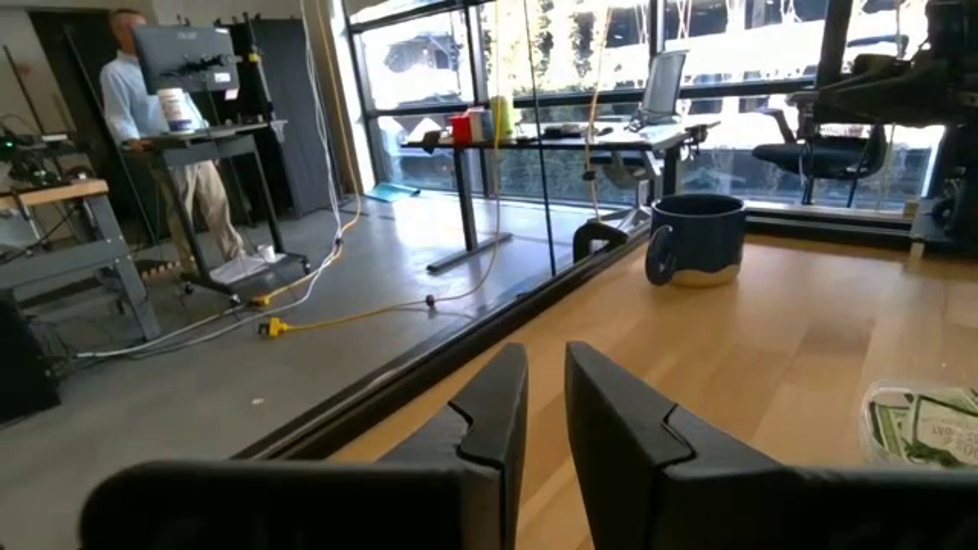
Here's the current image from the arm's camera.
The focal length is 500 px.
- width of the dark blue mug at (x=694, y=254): 107 mm
